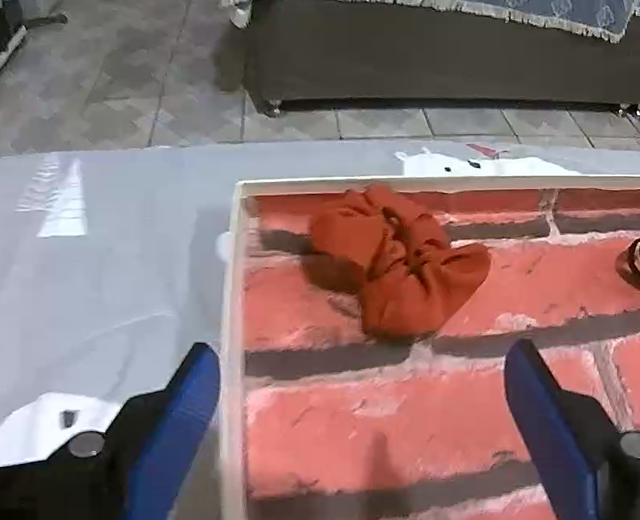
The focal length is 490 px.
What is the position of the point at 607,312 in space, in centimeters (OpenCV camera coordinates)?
(18.0, 3.7, 27.3)

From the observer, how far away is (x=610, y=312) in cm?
27.4

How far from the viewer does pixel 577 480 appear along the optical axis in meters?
0.070

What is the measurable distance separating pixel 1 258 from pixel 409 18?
1334mm

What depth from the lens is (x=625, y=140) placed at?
63.40 inches

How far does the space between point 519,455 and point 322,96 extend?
1.470 metres

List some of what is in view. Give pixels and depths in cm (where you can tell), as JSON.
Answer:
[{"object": "orange scrunchie", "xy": [399, 262], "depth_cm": 26.0}, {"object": "shallow white-rimmed tray", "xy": [231, 410]}]

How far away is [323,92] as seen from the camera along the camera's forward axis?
153.2 cm

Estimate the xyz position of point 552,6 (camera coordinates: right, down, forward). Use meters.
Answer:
(0.717, -0.783, 1.264)

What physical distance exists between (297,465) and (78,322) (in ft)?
0.483

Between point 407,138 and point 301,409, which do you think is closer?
point 301,409

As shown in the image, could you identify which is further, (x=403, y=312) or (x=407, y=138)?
(x=407, y=138)

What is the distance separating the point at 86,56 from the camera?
6.095 ft

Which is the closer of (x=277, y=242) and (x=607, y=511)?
(x=607, y=511)

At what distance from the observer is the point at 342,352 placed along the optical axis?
0.261 metres

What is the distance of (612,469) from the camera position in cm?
6.7

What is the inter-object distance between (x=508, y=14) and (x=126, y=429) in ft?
5.115

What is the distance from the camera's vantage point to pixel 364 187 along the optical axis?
299mm
